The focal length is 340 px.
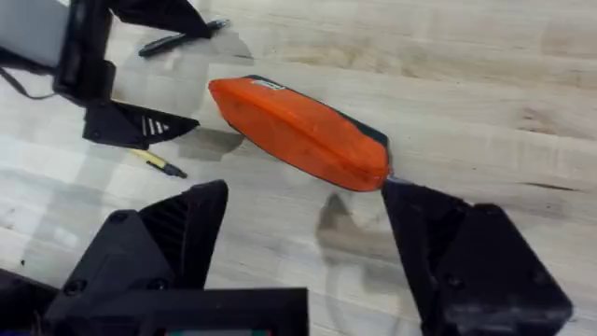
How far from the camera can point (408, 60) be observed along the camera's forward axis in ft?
1.394

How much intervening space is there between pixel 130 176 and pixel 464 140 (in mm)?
451

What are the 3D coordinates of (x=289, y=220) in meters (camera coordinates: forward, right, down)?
(0.434, -0.017, 0.073)

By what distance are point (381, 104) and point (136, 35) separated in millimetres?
383

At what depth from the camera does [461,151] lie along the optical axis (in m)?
0.399

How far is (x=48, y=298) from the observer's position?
1.589ft

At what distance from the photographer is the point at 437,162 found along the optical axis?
403mm

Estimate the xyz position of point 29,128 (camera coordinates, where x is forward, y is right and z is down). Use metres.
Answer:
(0.547, -0.438, -0.056)

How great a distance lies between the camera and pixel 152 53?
1.663 feet

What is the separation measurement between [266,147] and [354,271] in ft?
0.603

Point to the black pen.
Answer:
(177, 37)

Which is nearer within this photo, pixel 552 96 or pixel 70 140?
pixel 552 96

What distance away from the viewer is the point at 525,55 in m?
0.395

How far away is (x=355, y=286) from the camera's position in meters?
0.407

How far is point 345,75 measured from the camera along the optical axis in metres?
0.440

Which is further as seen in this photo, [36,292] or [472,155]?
[36,292]

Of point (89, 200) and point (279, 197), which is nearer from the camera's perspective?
point (279, 197)

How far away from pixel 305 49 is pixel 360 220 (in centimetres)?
23.6
